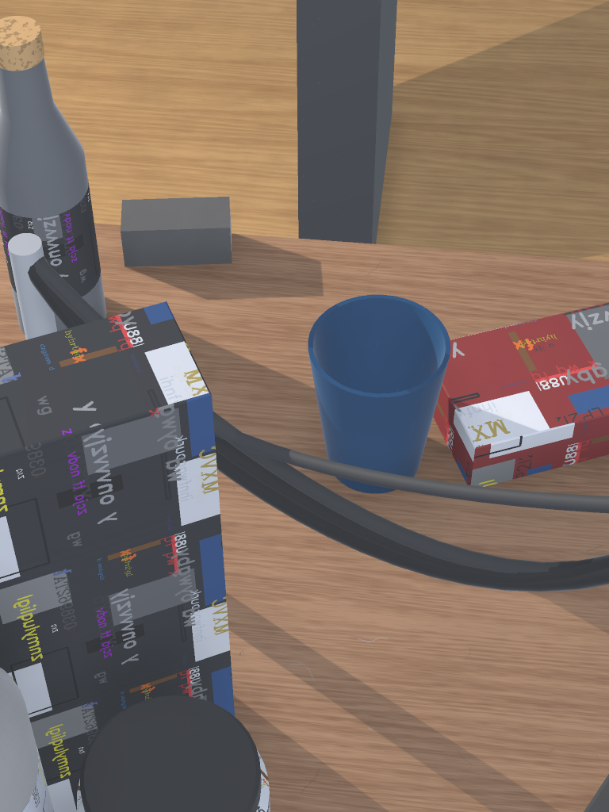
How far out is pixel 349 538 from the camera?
30.27 inches

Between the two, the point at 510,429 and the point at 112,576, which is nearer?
the point at 112,576

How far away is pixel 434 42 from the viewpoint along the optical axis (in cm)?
268.6

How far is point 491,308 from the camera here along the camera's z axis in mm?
1069

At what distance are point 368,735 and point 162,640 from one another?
169 millimetres

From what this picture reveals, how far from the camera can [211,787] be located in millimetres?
679

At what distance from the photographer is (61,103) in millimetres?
2576

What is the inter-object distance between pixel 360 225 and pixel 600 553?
1295 mm

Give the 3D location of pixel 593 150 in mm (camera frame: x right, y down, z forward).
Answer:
(463, -410, 2490)

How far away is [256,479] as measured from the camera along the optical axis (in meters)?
0.79

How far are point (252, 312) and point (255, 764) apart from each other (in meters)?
0.44

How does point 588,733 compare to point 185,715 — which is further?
point 588,733

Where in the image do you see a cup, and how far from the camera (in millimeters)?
(377,363), 962 millimeters

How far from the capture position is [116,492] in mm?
643

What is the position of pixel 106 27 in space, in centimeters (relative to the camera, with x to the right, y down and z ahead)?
(-34.6, -66.2, 271.9)

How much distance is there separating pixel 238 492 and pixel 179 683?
0.21 meters

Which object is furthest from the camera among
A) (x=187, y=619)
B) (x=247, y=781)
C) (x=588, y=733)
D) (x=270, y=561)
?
(x=270, y=561)

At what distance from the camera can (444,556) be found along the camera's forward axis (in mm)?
729
